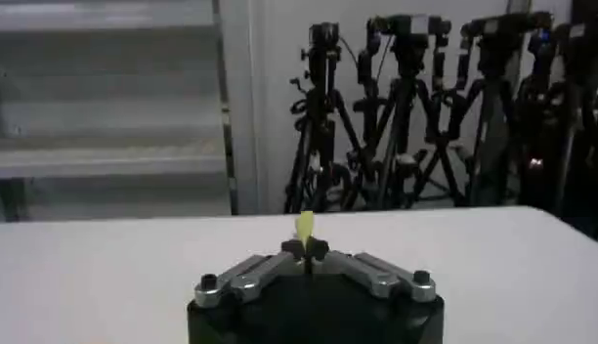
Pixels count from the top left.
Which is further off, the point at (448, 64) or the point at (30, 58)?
the point at (448, 64)
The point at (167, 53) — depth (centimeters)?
113.9cm
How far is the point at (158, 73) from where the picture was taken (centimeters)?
116.0cm
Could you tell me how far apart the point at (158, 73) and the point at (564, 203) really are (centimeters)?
141.0cm
